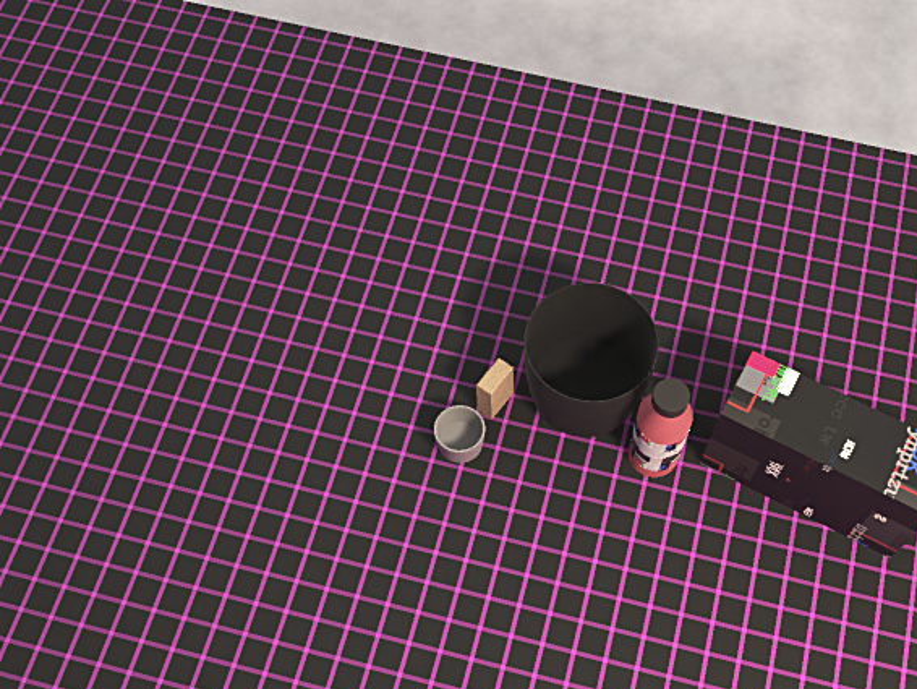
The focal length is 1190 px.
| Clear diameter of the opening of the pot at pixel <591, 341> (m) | 0.11 m |
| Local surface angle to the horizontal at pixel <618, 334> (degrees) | 82 deg |
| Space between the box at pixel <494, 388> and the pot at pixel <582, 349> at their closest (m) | 0.01 m |
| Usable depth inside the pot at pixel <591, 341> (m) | 0.09 m |
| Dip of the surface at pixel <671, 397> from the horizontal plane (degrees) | 0 deg |
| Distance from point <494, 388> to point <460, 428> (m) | 0.06 m |
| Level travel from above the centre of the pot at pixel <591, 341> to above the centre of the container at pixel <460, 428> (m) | 0.13 m |
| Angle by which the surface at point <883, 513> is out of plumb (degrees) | 0 deg |
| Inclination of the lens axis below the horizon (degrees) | 63 deg |
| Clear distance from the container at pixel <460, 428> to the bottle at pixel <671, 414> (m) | 0.13 m |
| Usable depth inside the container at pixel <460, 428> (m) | 0.03 m |
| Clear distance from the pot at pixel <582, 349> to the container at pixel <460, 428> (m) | 0.05 m |
